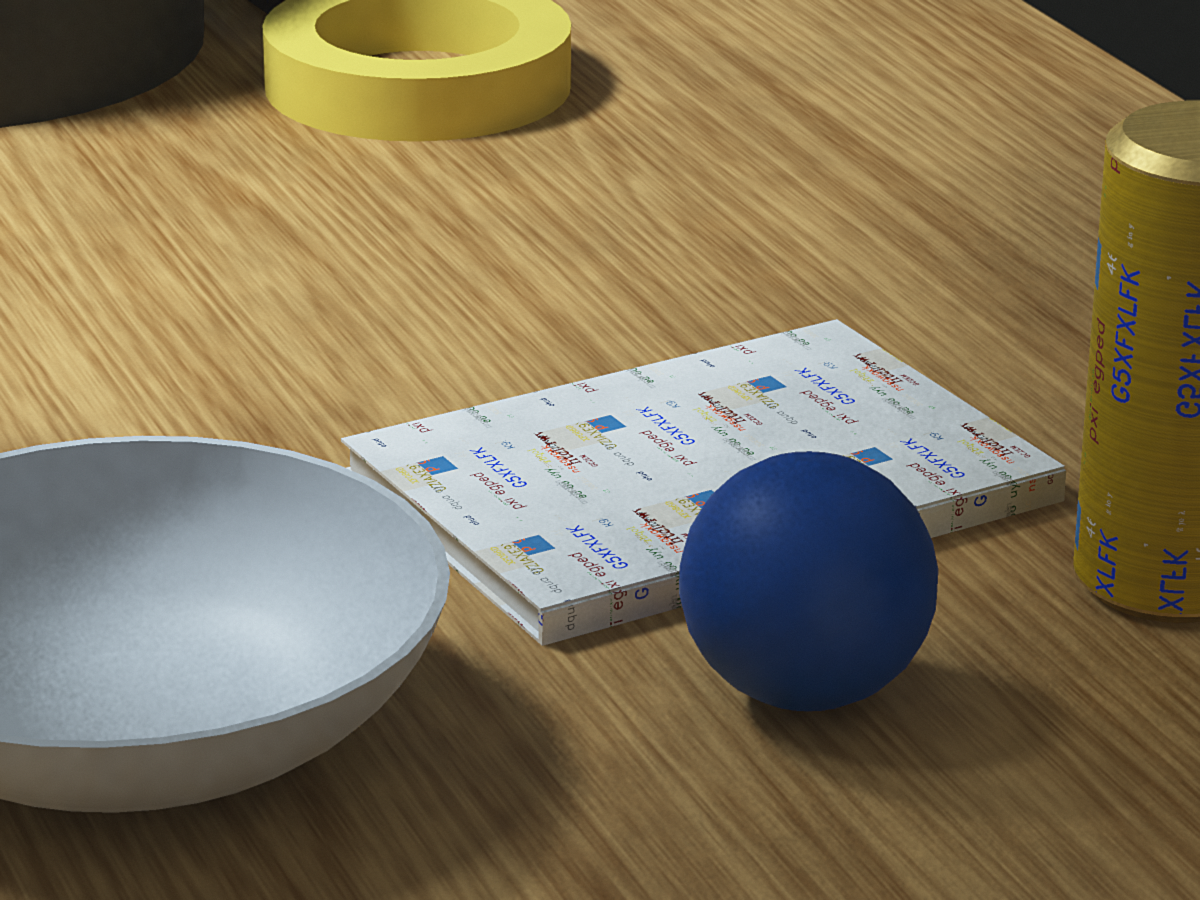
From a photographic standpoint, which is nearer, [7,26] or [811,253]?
[811,253]

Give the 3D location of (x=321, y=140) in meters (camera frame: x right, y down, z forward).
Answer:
(-0.100, -0.111, 1.289)

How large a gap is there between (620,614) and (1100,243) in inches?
6.39

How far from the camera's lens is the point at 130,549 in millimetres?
967

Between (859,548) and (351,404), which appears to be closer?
(859,548)

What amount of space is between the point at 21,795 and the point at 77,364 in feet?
0.951

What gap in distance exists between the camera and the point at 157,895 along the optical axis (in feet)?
2.786

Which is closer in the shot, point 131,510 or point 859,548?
point 859,548

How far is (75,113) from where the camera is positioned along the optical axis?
1.309 meters

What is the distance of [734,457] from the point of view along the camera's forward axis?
103.7 centimetres

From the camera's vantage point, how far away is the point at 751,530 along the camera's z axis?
89.7cm

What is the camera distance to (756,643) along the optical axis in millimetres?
896

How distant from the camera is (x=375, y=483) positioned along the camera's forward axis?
0.948m

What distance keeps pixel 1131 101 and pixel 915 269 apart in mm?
184

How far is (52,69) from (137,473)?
36.3cm

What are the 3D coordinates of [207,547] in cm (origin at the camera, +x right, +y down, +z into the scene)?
(-10.6, 2.6, 96.7)

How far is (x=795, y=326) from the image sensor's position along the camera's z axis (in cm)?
114.7
